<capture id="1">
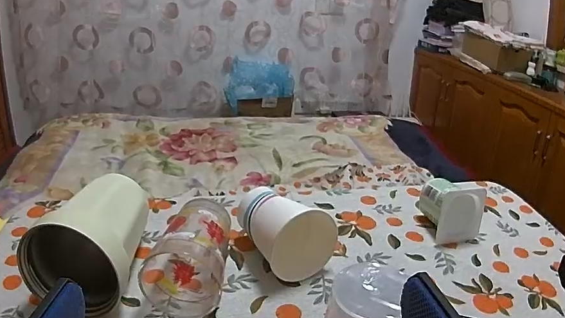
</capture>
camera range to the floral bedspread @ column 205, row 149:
130.7 cm
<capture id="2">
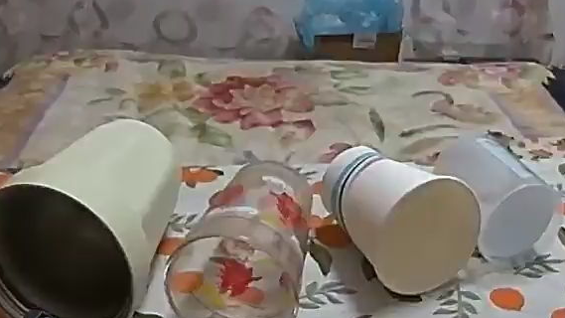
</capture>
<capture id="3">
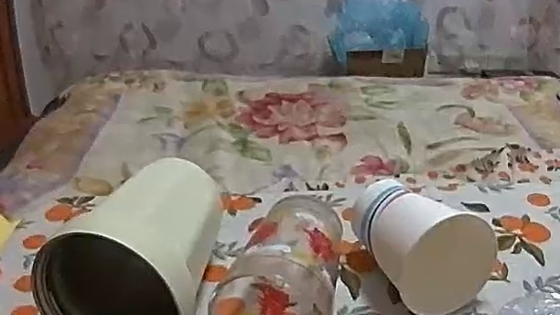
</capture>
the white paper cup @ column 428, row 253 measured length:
9.3 cm
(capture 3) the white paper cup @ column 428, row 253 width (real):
6.1 cm
